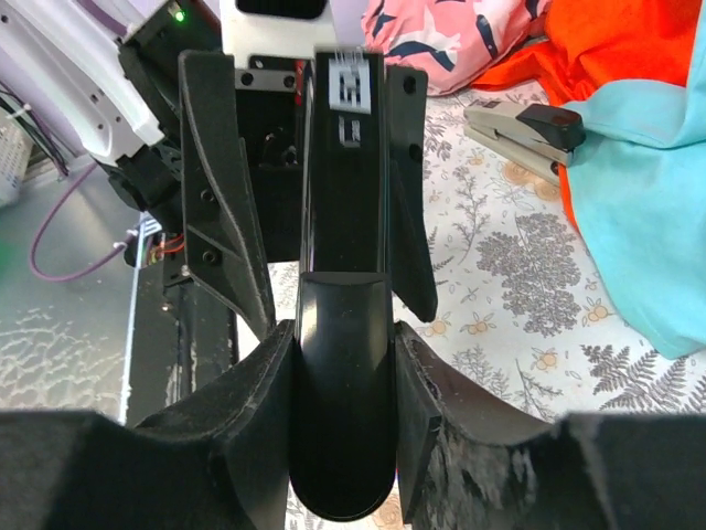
| measured depth of pixel [597, 388] | 35.9 centimetres |
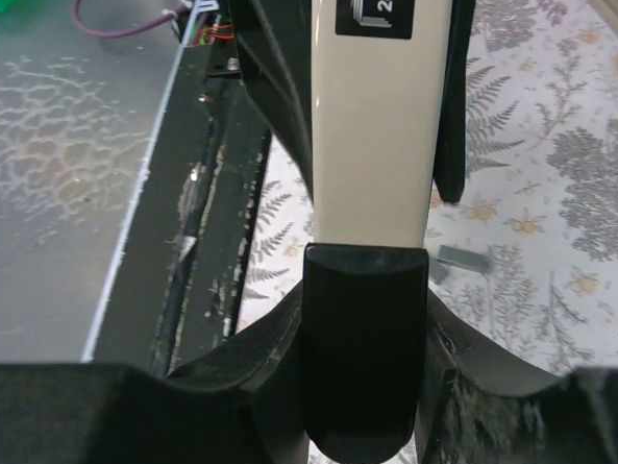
| measured depth of pixel [434, 328] | 9.7 centimetres |
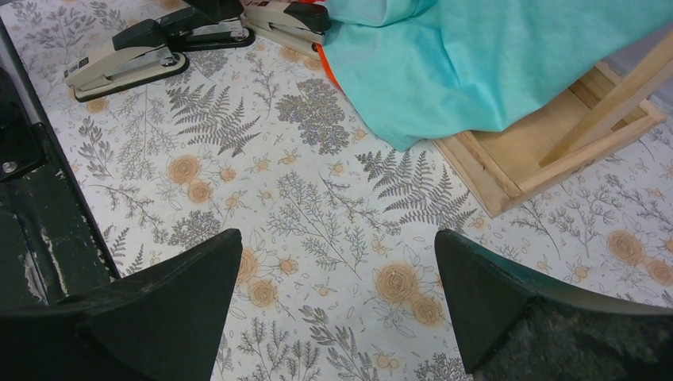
| measured depth of pixel [155, 335] | 8.1 centimetres |
